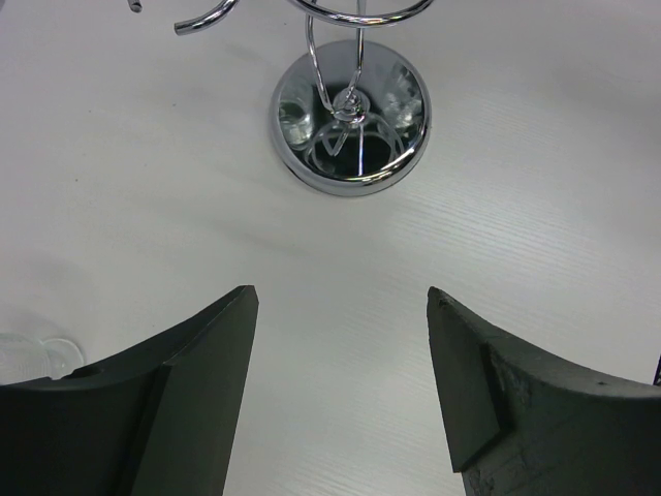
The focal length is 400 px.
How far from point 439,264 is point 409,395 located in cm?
11.3

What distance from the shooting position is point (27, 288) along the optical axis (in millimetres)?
367

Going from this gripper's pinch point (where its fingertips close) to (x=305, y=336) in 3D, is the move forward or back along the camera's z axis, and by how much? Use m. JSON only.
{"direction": "forward", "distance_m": 0.198}

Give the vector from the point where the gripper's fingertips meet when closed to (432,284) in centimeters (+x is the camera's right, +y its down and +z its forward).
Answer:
(8.2, 1.2, 19.9)

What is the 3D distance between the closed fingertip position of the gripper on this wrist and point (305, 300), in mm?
206

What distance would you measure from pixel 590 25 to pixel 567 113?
0.308 feet

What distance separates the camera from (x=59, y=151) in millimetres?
387

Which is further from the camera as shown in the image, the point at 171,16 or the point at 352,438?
the point at 171,16

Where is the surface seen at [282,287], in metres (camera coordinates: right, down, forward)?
(-0.047, 0.034, 0.354)

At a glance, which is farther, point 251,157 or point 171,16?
point 171,16

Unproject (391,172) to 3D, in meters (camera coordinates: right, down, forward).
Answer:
(0.049, -0.067, 0.352)

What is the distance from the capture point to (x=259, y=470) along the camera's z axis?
331mm

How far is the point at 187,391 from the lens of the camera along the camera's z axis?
0.285ft

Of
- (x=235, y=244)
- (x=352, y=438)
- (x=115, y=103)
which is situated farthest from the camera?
(x=115, y=103)

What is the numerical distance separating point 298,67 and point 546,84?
0.232m

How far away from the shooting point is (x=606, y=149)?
36.0cm

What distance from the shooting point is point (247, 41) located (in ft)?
1.296

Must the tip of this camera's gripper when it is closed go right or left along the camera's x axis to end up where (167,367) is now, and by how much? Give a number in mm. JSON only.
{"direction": "left", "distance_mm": 34}

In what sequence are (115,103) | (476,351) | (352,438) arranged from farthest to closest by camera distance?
(115,103)
(352,438)
(476,351)

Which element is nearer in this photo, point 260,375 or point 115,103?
point 260,375

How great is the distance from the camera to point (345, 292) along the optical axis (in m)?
0.351

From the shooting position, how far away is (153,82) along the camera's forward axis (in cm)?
39.3

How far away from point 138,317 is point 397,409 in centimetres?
23.8

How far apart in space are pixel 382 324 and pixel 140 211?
0.801ft

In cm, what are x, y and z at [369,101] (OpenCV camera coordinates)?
(3.0, -13.1, 36.0)

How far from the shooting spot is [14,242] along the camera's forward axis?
0.375 m

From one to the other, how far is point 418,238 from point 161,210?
0.775ft
